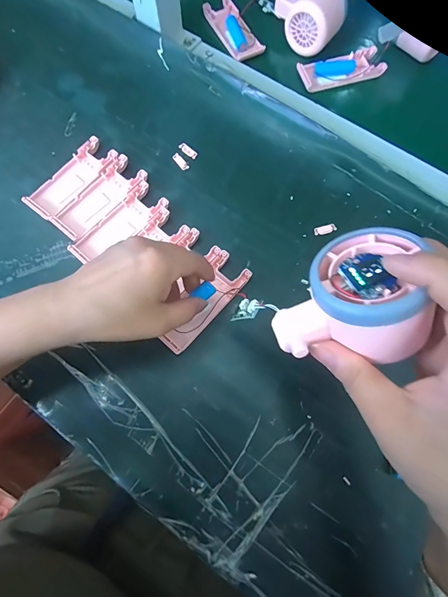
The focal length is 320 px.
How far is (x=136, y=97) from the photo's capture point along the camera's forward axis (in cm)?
38.2

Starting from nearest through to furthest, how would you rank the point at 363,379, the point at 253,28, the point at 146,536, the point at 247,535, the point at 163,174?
the point at 363,379 → the point at 247,535 → the point at 146,536 → the point at 163,174 → the point at 253,28

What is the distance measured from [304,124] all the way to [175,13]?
0.698 ft

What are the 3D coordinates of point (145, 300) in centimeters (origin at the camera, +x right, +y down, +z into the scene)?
(-5.3, 0.2, 21.1)

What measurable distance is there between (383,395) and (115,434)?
8.82 inches

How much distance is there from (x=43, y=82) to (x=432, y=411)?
1.669 feet

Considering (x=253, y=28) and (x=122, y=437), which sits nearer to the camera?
(x=122, y=437)

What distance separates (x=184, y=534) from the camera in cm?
25.5

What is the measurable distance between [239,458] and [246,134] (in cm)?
33.7

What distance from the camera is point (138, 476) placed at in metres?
0.27

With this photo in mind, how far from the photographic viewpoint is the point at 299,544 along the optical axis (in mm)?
254

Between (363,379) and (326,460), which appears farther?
(326,460)

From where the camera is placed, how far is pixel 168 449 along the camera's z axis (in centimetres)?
27.2

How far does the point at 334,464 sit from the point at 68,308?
0.25 metres

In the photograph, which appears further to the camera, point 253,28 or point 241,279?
point 253,28

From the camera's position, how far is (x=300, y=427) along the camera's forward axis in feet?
0.91

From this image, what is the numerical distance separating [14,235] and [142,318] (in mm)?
213

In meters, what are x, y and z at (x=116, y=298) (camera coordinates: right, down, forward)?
(-0.069, 0.000, 0.203)

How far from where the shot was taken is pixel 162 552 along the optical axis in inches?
11.29

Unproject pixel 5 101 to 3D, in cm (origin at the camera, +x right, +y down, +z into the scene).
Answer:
(-26.4, -23.9, 38.1)

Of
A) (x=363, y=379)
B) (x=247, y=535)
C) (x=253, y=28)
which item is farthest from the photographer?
(x=253, y=28)

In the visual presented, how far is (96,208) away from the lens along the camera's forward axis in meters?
0.34

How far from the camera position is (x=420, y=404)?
0.472ft
